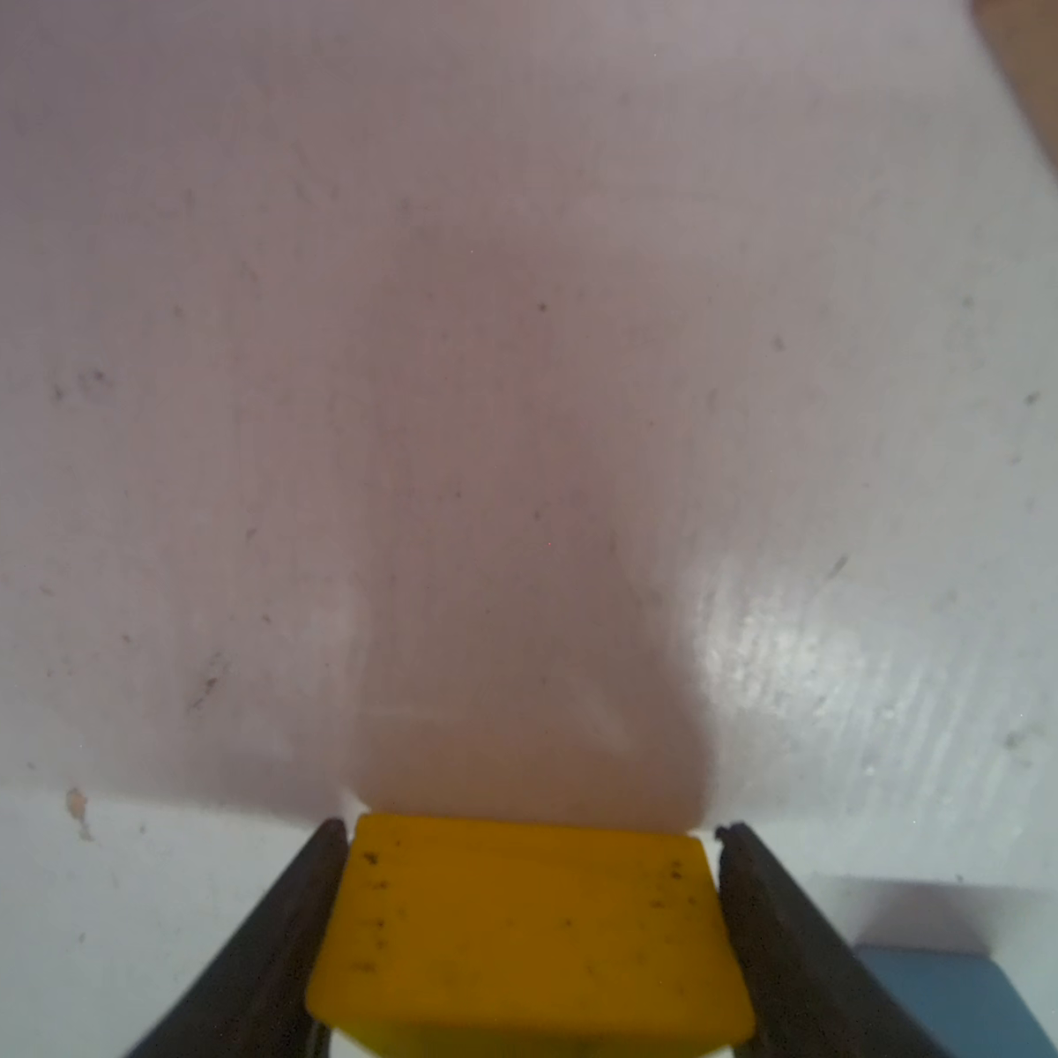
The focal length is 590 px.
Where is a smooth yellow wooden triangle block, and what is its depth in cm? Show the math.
Location: (508, 942)
Endpoints: (324, 936), (726, 936)
Size in pixels = 726 − 324 = 402 px
True size ≈ 5.6 cm
Depth = focal length × true size / size in pixels = 590 × 5.6 / 402 = 8.2 cm
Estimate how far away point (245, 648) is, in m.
0.089
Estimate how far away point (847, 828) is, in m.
0.101
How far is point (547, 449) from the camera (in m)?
0.078
